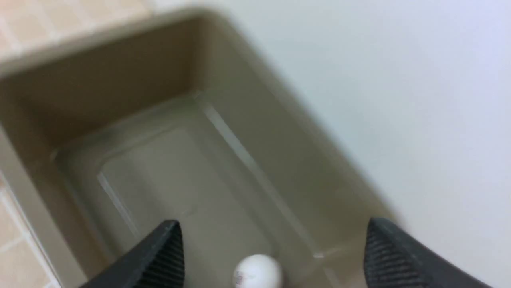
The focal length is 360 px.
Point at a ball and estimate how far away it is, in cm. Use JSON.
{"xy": [258, 272], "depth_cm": 30.0}
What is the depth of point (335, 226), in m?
0.338
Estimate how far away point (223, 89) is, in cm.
38.3
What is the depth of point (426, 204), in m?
0.285
